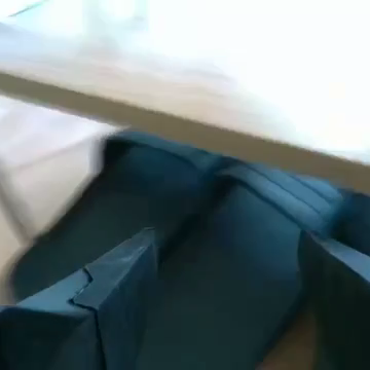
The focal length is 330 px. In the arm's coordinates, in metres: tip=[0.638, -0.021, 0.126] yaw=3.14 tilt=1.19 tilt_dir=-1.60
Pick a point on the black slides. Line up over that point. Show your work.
Black slides: pixel (207, 242)
Spot straight below the gripper: (208, 354)
Gap right in the picture ≈ 0.001 m
Gap up in the picture ≈ 0.067 m
Picture right, in the arm's axes = (cos(yaw), sin(yaw)) = (cos(3.14), sin(3.14)) = (-1.000, 0.002)
Picture up, in the arm's axes = (-sin(yaw), cos(yaw)) = (-0.002, -1.000)
Move = gap right · picture right + gap up · picture up = 0.001 · (-1.000, 0.002) + 0.067 · (-0.002, -1.000) = (-0.001, -0.067) m
Goal = tip + move = (0.638, -0.021) + (-0.001, -0.067) = (0.637, -0.088) m
Distance to move = √((-0.001)² + (-0.067)²) = 0.067 m
Lined up before the move (within 0.02 m)? 0.067 ≥ 0.02, so no
